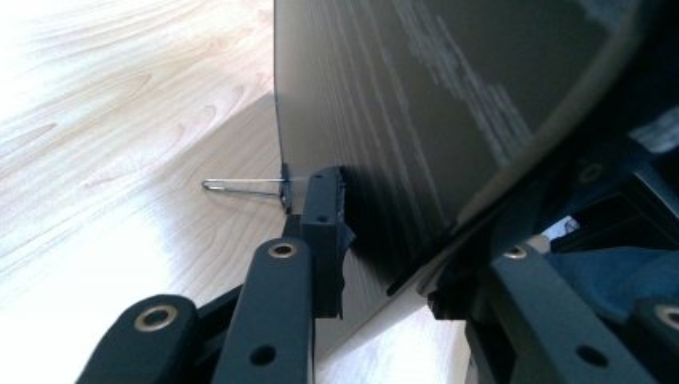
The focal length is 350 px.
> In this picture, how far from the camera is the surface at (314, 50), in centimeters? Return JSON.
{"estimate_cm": 18.5}
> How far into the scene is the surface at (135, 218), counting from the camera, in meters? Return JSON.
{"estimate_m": 0.263}
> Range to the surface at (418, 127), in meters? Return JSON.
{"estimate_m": 0.066}
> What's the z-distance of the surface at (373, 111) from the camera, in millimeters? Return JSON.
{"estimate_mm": 88}
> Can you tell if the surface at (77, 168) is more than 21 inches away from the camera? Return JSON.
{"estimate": false}
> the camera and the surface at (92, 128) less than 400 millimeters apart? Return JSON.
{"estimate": true}
